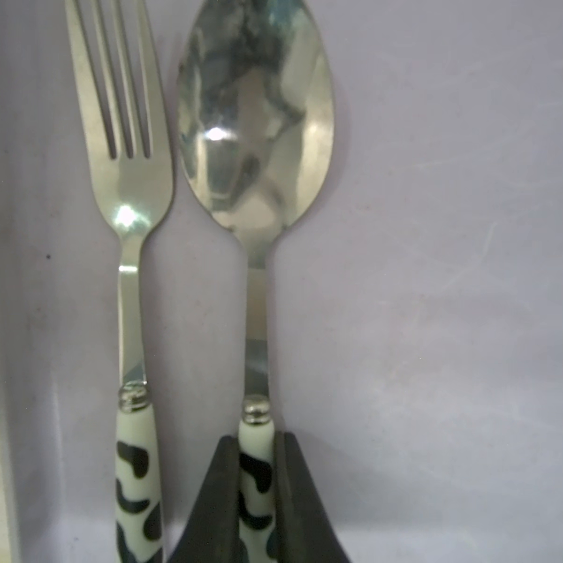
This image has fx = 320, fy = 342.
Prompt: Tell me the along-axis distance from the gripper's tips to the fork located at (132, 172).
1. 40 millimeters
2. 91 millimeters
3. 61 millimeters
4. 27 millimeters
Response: 4. 27 millimeters

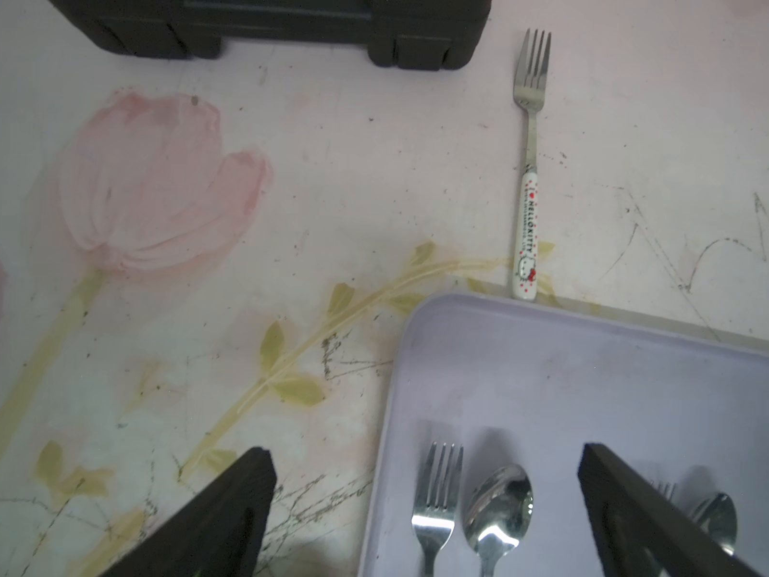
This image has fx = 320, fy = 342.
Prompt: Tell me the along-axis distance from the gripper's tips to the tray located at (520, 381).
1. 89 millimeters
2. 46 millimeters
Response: 1. 89 millimeters

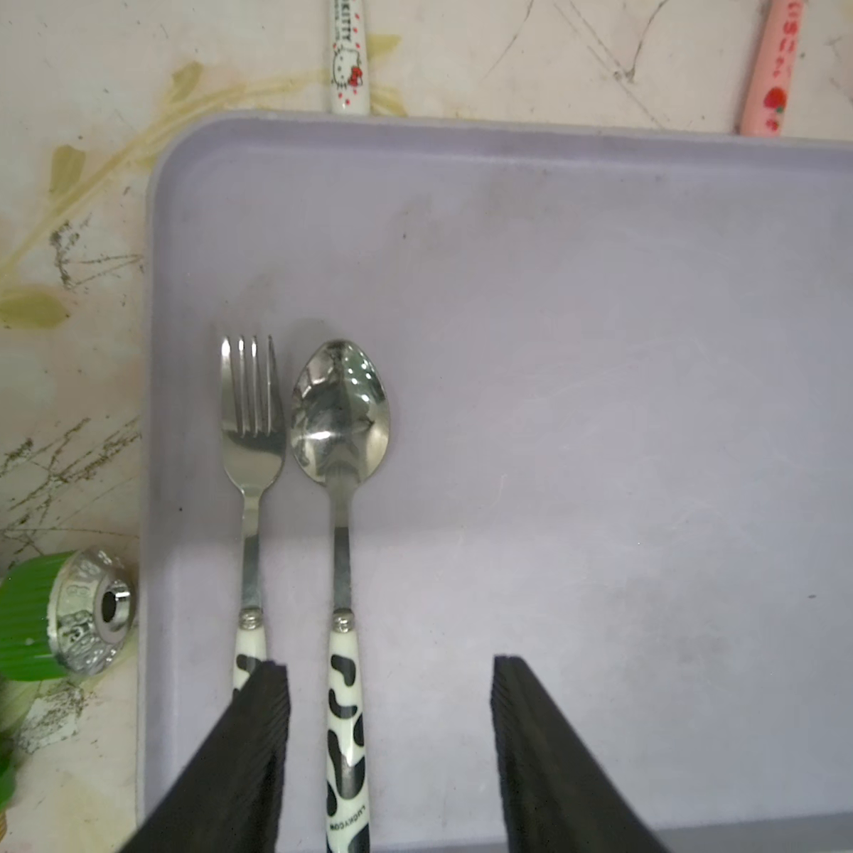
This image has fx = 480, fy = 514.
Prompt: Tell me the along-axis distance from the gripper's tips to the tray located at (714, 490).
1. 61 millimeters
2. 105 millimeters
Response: 2. 105 millimeters

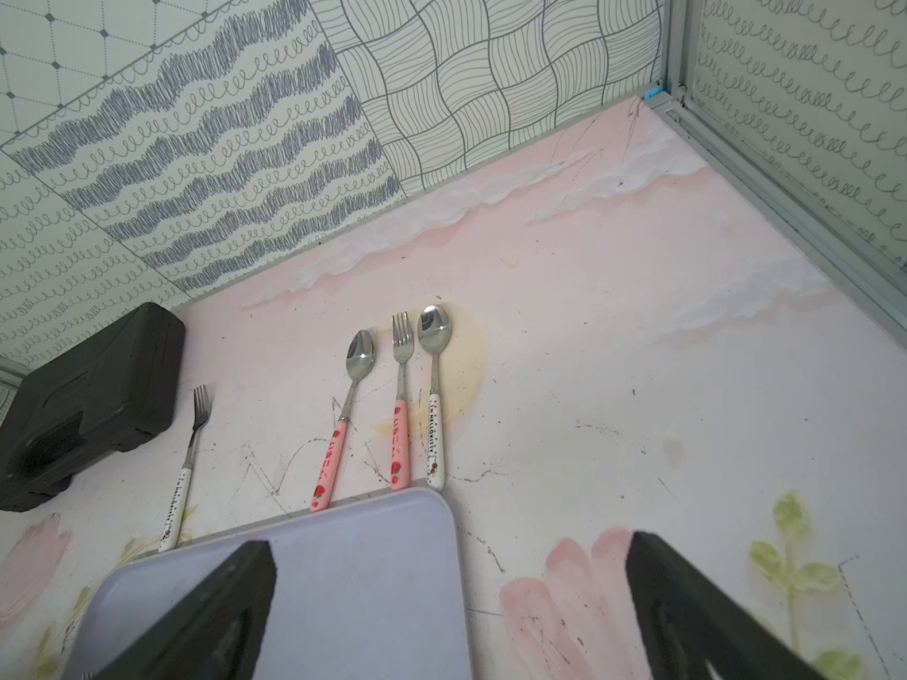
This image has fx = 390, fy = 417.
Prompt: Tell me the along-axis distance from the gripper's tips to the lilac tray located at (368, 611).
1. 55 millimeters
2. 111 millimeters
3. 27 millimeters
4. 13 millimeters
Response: 2. 111 millimeters

